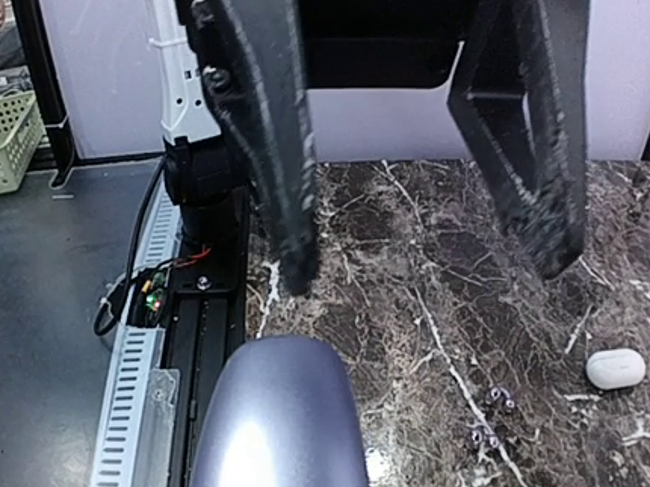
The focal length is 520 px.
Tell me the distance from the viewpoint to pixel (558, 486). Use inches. 14.6in
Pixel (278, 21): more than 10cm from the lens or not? no
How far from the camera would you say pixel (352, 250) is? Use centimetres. 59.4cm
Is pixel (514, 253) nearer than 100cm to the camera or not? yes
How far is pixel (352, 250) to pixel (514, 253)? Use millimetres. 196mm
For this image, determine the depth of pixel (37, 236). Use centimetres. 60.5cm
